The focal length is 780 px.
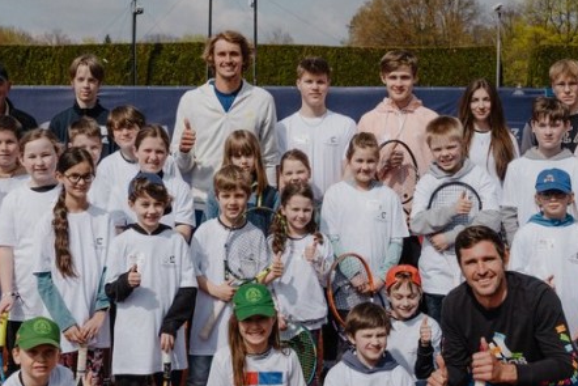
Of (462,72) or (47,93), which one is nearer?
(47,93)

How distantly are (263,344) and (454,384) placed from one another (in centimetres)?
101

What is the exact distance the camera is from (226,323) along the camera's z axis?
181 inches

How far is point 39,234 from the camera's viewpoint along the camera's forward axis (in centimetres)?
438

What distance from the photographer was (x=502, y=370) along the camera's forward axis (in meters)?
3.71

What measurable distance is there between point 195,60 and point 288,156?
21695 mm

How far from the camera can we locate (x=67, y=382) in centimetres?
396

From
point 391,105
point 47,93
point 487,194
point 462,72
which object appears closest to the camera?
point 487,194

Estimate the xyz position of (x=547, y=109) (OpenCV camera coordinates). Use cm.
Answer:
(165, -53, 493)

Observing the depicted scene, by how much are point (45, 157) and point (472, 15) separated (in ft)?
159

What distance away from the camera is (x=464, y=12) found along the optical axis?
4976cm

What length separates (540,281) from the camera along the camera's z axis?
4.09 m

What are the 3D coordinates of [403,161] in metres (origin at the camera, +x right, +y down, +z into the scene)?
(0.82, -0.22, 5.56)

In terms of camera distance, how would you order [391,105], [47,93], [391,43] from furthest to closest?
[391,43], [47,93], [391,105]

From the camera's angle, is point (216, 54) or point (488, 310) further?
point (216, 54)

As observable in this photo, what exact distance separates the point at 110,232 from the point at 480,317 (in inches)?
83.9

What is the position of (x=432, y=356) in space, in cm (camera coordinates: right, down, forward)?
(78, 88, 421)

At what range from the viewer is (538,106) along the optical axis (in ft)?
16.5

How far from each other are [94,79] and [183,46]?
2021 centimetres

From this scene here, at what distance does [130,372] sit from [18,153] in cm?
157

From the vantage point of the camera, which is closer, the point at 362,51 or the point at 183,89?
the point at 183,89

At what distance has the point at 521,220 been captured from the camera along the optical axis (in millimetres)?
4954

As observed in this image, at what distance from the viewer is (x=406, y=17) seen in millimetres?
50308
